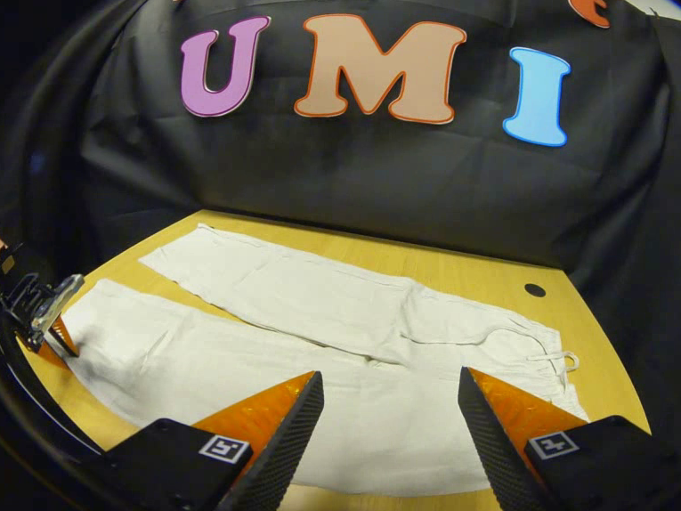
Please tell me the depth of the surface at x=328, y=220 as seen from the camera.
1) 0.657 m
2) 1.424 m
1
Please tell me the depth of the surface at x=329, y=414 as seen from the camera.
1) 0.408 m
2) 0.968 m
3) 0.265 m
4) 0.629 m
3
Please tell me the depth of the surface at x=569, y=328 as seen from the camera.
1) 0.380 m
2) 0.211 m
1
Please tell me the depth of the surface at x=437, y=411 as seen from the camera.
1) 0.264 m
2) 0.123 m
1
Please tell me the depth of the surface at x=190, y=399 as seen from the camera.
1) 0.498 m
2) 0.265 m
2
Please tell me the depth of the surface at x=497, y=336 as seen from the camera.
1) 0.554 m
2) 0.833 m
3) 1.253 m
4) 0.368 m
4
